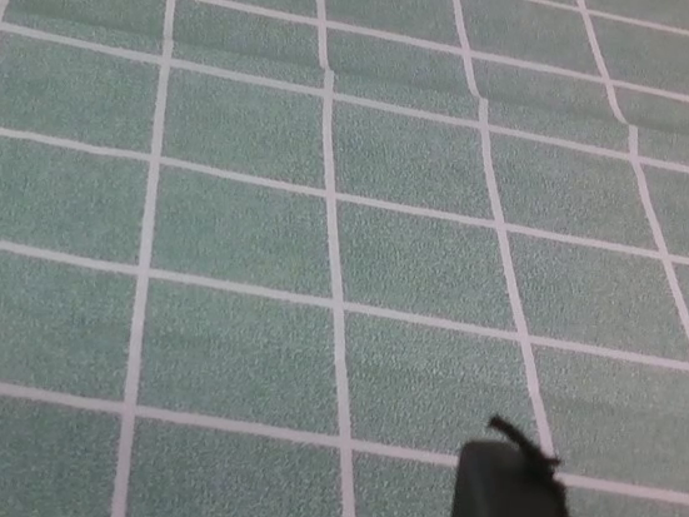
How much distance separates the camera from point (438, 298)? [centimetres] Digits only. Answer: 29.4
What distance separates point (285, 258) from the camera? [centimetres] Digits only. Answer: 28.7
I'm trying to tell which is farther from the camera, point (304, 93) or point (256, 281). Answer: point (304, 93)
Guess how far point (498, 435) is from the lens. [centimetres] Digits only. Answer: 27.0
